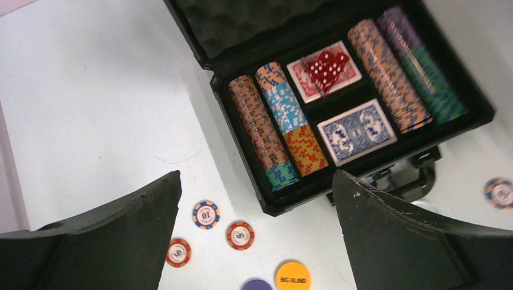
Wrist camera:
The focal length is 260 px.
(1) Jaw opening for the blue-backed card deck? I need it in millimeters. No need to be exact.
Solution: 89 millimetres
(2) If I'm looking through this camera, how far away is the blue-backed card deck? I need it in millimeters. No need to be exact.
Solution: 358 millimetres
